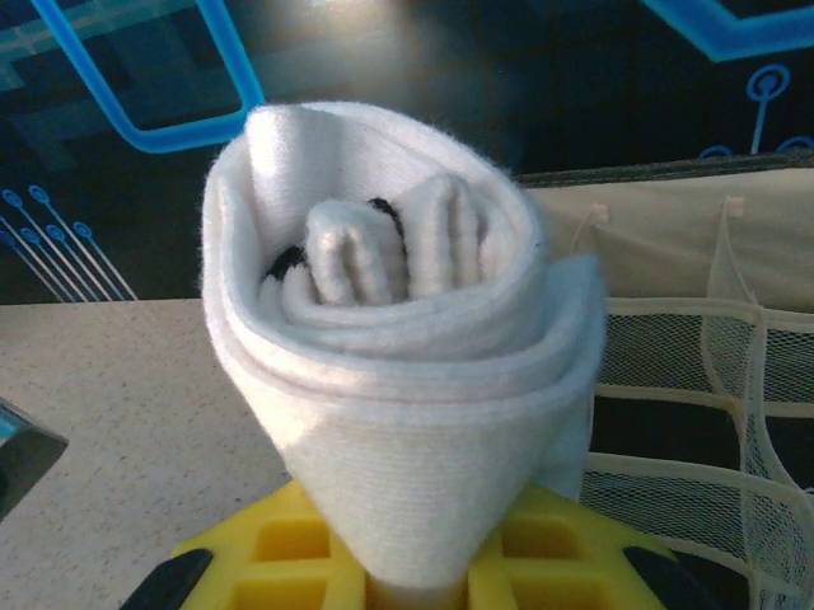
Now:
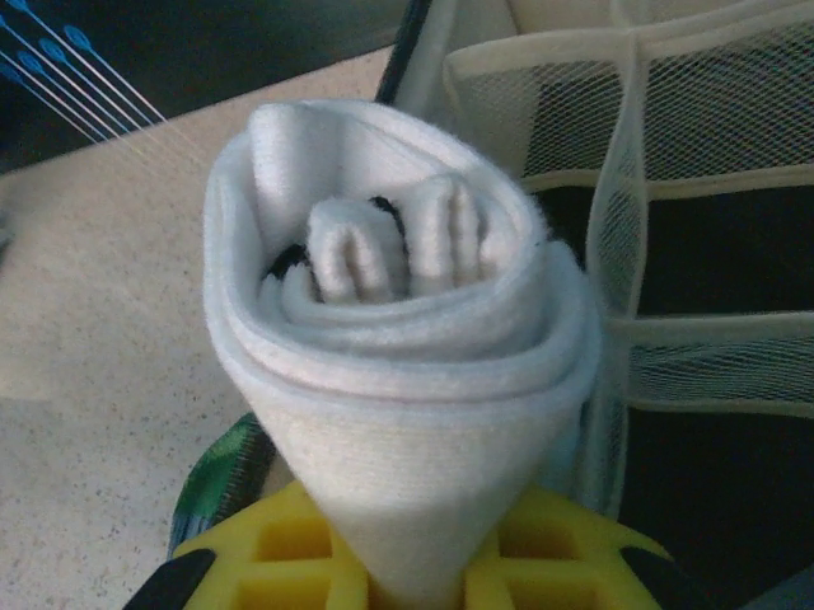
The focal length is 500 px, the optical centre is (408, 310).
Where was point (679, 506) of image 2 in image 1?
out of view
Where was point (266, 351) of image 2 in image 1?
moved
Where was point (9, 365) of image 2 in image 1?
out of view
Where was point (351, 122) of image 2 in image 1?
moved
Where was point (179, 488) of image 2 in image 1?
out of view
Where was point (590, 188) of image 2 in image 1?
hidden
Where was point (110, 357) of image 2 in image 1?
[18, 535]
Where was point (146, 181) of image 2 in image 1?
[104, 354]
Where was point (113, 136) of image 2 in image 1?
[82, 301]
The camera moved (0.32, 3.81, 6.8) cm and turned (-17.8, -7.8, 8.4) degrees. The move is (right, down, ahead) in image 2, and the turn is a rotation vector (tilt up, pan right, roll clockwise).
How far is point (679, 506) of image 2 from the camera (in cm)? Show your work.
Same point in image 1: out of view, so can't triangulate
Estimated depth: about 14.5 cm
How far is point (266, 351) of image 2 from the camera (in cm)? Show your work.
Same point in image 1: it moved, so can't triangulate
Estimated depth: about 5.2 cm
